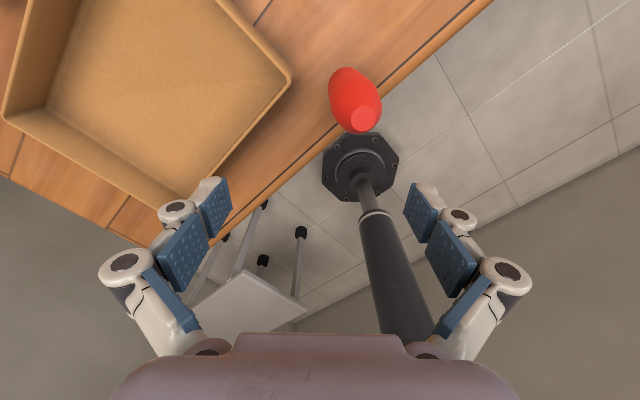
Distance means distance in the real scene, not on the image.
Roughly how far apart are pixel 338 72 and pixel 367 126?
0.382ft

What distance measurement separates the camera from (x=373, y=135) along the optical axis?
1002 mm

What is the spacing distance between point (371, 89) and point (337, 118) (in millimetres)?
33

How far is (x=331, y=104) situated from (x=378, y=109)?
0.160 ft

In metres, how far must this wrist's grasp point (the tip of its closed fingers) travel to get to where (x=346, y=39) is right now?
0.211

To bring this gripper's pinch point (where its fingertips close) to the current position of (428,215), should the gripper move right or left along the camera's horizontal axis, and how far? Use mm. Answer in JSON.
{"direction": "right", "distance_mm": 54}

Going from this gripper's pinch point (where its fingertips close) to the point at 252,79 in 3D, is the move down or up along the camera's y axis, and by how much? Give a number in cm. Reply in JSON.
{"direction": "up", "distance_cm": 14.0}

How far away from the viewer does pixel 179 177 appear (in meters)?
0.348

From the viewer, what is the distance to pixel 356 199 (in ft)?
3.909

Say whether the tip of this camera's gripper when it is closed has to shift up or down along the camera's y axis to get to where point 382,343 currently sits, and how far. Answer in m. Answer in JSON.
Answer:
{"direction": "down", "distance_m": 0.035}

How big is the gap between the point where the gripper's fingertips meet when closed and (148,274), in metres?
0.089

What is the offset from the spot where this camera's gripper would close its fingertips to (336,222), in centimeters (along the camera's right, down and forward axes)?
(9.6, 13.3, 119.8)

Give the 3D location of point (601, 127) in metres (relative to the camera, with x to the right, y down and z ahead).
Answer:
(1.252, -0.322, 1.028)

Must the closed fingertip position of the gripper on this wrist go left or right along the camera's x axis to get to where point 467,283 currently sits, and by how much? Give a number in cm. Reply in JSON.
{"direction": "right", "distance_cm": 6.3}

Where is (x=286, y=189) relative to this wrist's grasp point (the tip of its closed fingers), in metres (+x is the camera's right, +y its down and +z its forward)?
(-0.175, -0.052, 1.071)

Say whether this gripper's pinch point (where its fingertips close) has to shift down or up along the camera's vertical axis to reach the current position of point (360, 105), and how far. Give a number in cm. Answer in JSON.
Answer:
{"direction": "up", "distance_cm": 6.3}

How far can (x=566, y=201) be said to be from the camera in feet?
3.732

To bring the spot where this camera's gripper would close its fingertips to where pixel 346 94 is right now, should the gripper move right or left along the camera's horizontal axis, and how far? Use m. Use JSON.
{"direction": "right", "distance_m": 0.021}

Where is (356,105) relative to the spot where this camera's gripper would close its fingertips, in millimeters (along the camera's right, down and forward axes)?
(27, -64, 24)

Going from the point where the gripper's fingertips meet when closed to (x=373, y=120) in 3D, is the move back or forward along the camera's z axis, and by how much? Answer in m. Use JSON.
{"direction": "forward", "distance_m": 0.027}
